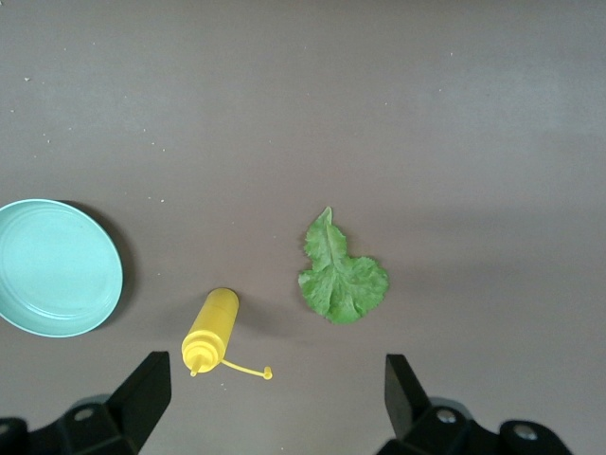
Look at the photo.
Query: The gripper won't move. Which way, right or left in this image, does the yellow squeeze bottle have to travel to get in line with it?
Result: Right
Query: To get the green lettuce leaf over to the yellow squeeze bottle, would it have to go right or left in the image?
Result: Left
